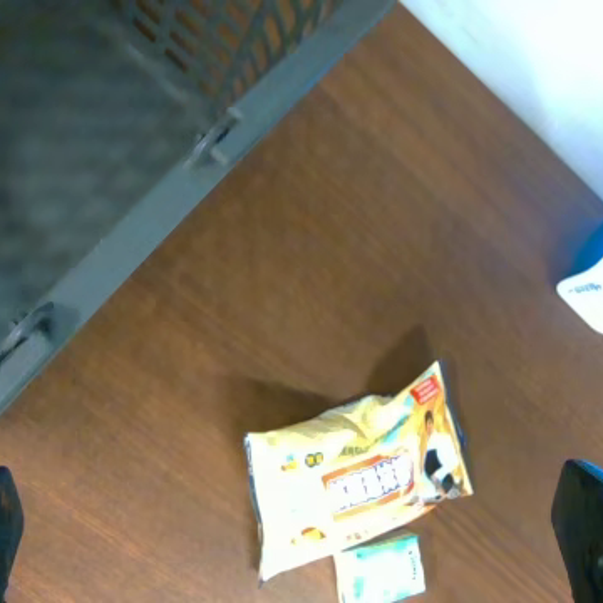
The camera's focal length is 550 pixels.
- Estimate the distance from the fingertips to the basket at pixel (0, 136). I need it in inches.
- about 17.2 in
